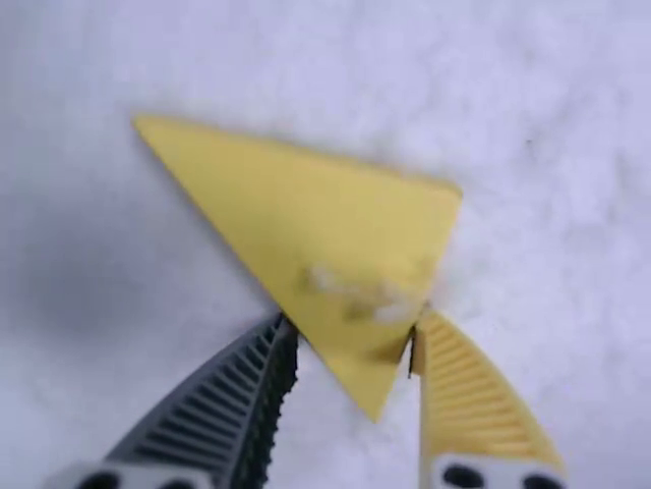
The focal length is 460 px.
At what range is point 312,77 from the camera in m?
0.093

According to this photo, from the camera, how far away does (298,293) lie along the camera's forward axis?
11.3cm

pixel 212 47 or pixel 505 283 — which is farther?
pixel 505 283

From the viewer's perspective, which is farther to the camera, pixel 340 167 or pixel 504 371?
pixel 504 371

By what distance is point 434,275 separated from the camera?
111 millimetres

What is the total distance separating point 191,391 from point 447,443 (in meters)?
0.051

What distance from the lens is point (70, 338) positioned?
4.80 inches

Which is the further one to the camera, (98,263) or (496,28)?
(98,263)

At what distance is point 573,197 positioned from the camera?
102mm

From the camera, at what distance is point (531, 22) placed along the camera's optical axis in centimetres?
8.7

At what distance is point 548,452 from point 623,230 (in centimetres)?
5.3

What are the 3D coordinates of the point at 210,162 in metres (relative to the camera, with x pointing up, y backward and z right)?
(0.018, -0.098, -0.025)

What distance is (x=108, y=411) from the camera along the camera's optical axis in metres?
0.133

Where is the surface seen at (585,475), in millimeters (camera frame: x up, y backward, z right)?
(-71, -141, 80)

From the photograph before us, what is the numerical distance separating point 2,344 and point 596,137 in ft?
0.502

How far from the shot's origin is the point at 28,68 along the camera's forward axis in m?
0.092

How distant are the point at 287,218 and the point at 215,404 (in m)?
0.042

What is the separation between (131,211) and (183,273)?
0.062ft

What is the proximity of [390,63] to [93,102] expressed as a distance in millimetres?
61

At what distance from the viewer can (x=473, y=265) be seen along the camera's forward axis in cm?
11.0

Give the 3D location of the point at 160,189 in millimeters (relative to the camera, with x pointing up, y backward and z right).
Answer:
(12, -103, -37)
